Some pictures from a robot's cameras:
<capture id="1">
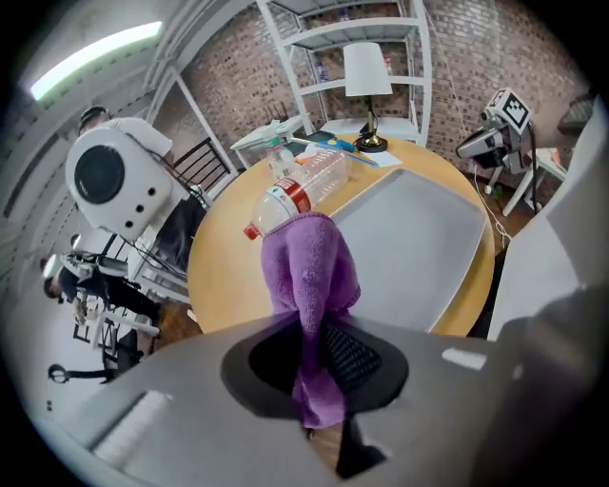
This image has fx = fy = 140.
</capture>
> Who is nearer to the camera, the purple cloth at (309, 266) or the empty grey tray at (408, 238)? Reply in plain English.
Measured from the camera, the closer of the purple cloth at (309, 266) and the empty grey tray at (408, 238) is the purple cloth.
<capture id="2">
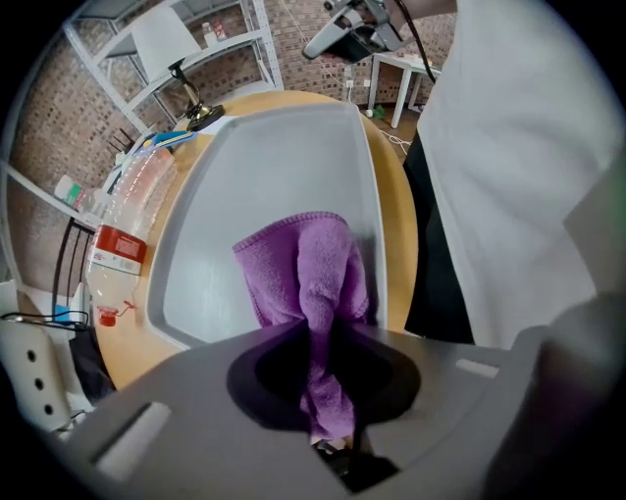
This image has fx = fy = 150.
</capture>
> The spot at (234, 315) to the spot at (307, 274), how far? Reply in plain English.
The Euclidean distance from the spot at (234, 315) to the spot at (307, 274) measures 86mm.
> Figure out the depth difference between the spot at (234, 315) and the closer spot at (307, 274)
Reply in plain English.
The front-to-back separation from the spot at (307, 274) back to the spot at (234, 315) is 24mm.
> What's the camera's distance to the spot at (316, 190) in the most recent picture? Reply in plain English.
From where the picture was taken, the spot at (316, 190) in the most recent picture is about 154mm away.
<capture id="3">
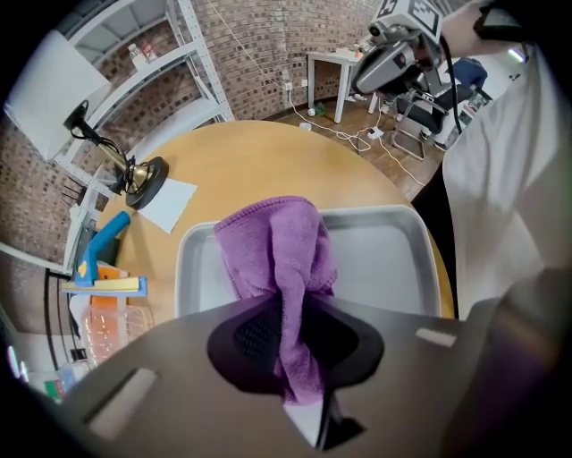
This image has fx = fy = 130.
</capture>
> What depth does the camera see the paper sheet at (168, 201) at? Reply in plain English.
The estimated depth of the paper sheet at (168, 201) from the camera is 180mm.
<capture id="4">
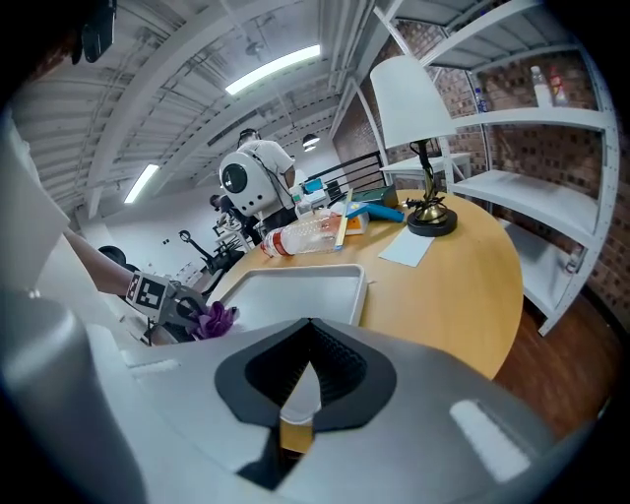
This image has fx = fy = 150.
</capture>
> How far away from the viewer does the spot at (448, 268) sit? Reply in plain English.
The spot at (448, 268) lies at roughly 199mm from the camera.
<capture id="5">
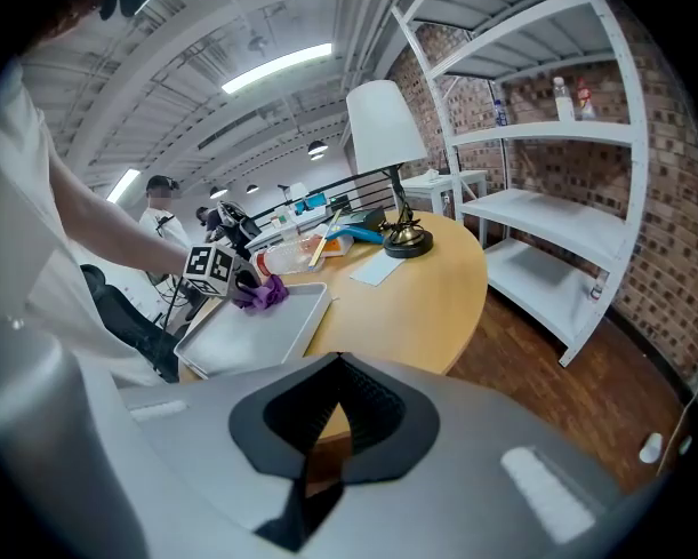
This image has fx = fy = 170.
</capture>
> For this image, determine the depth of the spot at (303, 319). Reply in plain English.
Measured from the camera, the spot at (303, 319) is 320mm away.
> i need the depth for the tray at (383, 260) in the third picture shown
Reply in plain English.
The camera is separated from the tray at (383, 260) in the third picture shown by 120mm.
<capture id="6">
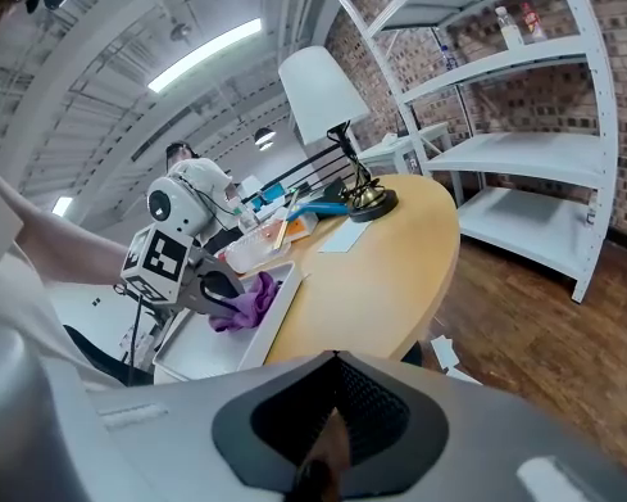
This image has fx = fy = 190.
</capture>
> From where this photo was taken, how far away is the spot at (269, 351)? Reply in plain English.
The camera is separated from the spot at (269, 351) by 251mm.
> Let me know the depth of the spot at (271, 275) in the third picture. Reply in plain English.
The spot at (271, 275) in the third picture sits 95mm from the camera.
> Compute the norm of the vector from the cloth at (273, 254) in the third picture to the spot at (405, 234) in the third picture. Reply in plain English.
The 3D distance between the cloth at (273, 254) in the third picture and the spot at (405, 234) in the third picture comes to 144mm.
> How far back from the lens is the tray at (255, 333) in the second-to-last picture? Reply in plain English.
The depth of the tray at (255, 333) in the second-to-last picture is 331mm.
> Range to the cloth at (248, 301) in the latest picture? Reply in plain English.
From the lens, the cloth at (248, 301) in the latest picture is about 293mm away.
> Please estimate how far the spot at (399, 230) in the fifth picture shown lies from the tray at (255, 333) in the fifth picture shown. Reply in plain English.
Straight-line distance, the spot at (399, 230) in the fifth picture shown to the tray at (255, 333) in the fifth picture shown: 414mm.
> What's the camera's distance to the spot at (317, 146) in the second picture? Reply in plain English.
The depth of the spot at (317, 146) in the second picture is 177mm.
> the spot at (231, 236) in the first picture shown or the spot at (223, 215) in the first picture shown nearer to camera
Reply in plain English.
Between the spot at (223, 215) in the first picture shown and the spot at (231, 236) in the first picture shown, the nearer to the camera turns out to be the spot at (231, 236) in the first picture shown.
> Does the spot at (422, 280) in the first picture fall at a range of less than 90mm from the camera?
no
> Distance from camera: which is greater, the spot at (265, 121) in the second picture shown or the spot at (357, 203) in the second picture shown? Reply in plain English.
As for the spot at (265, 121) in the second picture shown and the spot at (357, 203) in the second picture shown, the farther away is the spot at (265, 121) in the second picture shown.
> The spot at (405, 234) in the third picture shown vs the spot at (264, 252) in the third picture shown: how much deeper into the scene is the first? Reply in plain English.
Behind the spot at (264, 252) in the third picture shown, at a greater camera distance, sits the spot at (405, 234) in the third picture shown, by 26mm.
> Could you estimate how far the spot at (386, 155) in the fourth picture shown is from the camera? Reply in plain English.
The spot at (386, 155) in the fourth picture shown sits 2496mm from the camera.
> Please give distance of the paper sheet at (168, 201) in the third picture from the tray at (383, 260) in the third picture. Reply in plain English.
A straight line from the paper sheet at (168, 201) in the third picture to the tray at (383, 260) in the third picture would be 316mm long.
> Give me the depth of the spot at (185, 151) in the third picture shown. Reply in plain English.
The picture puts the spot at (185, 151) in the third picture shown at a depth of 225mm.
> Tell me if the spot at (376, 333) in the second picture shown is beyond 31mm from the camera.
yes
